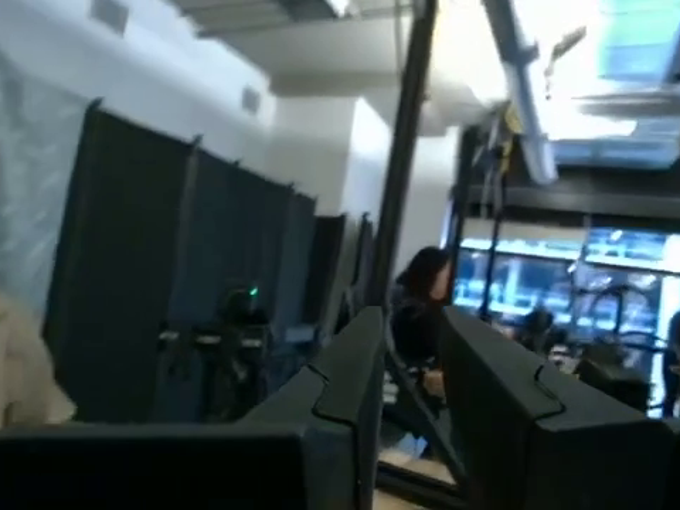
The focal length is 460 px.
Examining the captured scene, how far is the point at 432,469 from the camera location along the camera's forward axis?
2.580 ft

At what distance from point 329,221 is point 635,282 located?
2.333 meters

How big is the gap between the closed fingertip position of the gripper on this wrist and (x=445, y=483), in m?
0.717

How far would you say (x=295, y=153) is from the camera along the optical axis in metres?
3.521

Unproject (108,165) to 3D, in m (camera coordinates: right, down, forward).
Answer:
(-1.018, -0.398, 2.109)

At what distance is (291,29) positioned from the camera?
3.021m

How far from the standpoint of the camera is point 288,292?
3.144 metres

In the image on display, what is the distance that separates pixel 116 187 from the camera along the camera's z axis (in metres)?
2.137

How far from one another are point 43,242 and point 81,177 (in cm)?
30.9

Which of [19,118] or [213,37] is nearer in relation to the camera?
[19,118]

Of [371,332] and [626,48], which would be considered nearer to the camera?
[371,332]

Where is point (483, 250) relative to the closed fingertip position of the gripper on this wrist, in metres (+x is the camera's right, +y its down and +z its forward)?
(1.138, -0.058, 3.519)

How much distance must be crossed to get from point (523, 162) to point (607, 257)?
1.022 m

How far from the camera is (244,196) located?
2784mm

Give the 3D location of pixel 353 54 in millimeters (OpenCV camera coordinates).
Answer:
(96, -1375, 3149)

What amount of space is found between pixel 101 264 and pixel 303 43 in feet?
6.497

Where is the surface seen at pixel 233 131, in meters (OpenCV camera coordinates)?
(-0.757, -0.886, 3.356)

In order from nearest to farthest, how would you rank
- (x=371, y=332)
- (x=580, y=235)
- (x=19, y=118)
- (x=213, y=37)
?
(x=371, y=332), (x=19, y=118), (x=213, y=37), (x=580, y=235)

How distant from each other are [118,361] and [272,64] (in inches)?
92.08

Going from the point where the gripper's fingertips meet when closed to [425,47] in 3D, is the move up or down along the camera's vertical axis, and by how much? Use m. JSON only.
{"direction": "up", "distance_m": 0.376}

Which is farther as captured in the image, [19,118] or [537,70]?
[537,70]

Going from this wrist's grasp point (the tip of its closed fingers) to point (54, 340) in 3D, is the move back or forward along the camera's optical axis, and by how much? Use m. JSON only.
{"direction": "forward", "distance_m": 1.810}

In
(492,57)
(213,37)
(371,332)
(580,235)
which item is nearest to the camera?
(371,332)

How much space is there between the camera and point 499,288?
3.605m

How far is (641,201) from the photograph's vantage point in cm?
332.7

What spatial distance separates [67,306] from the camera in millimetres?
1964

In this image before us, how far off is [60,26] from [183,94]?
744 mm
